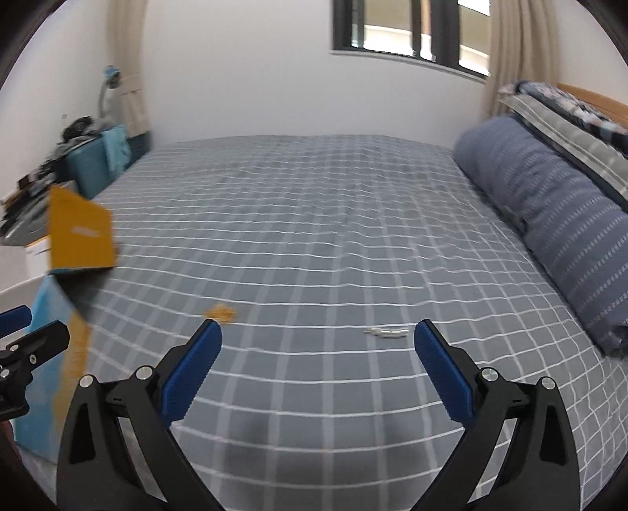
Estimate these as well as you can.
z offset the spot at pixel [262, 165] from the spot at pixel [271, 339] (inches) = 19.8
estimated 3D distance, the spot at pixel [228, 107] to the spot at pixel [499, 350] (inches) = 48.3
the spot at pixel [228, 107] observed depth (inches) = 35.4
deeper of the spot at pixel [499, 350] and the spot at pixel [451, 106] = spot at pixel [451, 106]
depth at the spot at pixel [127, 346] (inches) = 8.9
